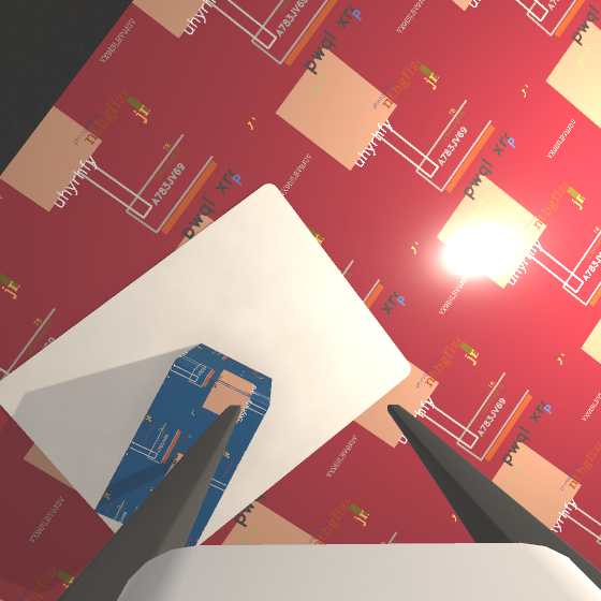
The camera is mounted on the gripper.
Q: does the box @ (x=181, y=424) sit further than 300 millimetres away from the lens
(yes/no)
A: no
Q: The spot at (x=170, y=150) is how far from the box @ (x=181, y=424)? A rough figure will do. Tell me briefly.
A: Between the box @ (x=181, y=424) and the spot at (x=170, y=150), the distance is 254 millimetres.
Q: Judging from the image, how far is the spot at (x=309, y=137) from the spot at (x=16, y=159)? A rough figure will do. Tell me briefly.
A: The spot at (x=309, y=137) and the spot at (x=16, y=159) are 283 millimetres apart.
